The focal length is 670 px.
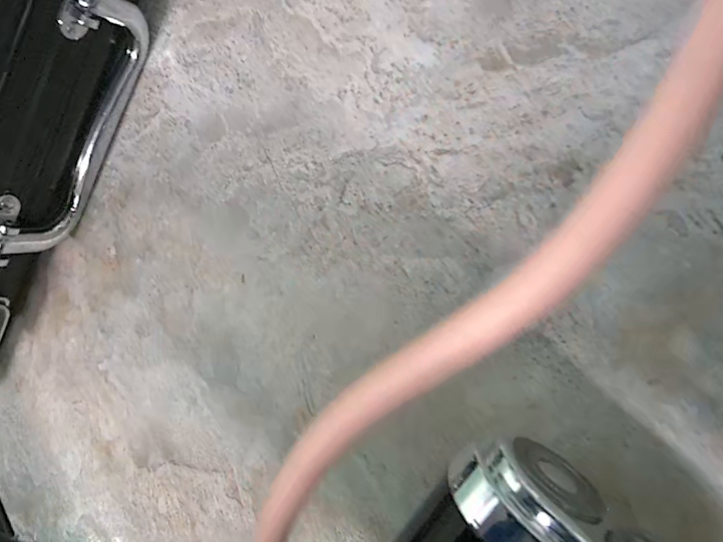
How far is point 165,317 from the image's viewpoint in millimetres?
257

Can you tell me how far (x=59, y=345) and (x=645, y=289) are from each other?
0.797 ft

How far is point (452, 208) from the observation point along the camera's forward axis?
193 millimetres

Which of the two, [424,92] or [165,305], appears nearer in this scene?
[424,92]

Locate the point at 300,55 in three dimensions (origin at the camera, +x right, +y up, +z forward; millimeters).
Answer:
(-22, 69, 227)

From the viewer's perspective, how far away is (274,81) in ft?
0.765

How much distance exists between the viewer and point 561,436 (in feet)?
0.572

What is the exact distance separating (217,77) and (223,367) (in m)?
0.102

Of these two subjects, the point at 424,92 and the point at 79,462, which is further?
the point at 79,462

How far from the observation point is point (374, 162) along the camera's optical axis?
208 millimetres

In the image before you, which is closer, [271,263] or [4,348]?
[271,263]

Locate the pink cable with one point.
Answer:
[681, 100]

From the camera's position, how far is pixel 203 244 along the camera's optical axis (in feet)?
0.815

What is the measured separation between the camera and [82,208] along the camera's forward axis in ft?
0.950

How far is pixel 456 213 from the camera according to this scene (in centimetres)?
19.2

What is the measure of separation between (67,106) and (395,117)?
0.484ft

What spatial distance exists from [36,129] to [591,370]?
0.220 meters

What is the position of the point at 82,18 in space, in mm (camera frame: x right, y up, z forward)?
(-110, 93, 245)
